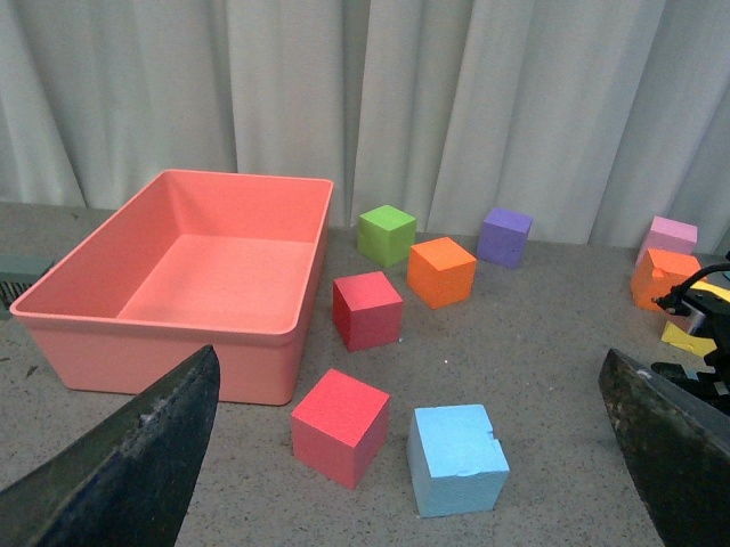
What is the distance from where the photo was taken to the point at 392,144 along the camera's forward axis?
0.67 metres

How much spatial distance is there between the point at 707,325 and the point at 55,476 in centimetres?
43.5

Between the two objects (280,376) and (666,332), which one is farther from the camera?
(666,332)

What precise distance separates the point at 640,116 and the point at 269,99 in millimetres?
530

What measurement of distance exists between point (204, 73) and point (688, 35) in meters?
0.65

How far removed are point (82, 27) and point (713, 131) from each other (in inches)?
35.66

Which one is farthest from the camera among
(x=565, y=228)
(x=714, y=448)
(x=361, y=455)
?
(x=565, y=228)

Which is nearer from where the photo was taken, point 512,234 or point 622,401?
point 622,401

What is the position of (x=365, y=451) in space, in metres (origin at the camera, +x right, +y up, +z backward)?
(0.001, -0.138, -0.365)

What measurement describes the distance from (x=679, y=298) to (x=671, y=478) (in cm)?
36.8

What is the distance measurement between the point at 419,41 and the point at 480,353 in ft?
1.37

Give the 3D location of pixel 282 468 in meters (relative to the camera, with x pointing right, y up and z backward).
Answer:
(-0.068, -0.158, -0.380)

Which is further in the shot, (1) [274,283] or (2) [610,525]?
(1) [274,283]

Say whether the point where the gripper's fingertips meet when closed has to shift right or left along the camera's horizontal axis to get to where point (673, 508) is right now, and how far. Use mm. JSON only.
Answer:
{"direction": "right", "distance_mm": 44}

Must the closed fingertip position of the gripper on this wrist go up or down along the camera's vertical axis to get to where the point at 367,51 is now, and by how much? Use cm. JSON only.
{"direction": "up", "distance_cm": 31.8}

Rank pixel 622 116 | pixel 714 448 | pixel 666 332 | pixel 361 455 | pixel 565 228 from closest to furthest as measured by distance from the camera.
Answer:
pixel 714 448
pixel 361 455
pixel 666 332
pixel 622 116
pixel 565 228

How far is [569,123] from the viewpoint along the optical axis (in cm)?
63.9

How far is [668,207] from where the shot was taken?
0.68 meters

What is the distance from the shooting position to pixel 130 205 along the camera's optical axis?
0.55 meters

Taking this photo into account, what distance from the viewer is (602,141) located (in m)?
0.64

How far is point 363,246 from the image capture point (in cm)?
67.4

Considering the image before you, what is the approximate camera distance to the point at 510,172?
69.5 centimetres

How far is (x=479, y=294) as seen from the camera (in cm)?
61.2

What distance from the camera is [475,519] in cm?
35.6

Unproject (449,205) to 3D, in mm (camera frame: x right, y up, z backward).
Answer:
(136, 117, -717)

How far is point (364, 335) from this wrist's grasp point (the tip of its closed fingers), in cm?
39.5

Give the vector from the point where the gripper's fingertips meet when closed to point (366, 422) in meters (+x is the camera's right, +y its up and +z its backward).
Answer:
(-0.008, -0.092, -0.253)
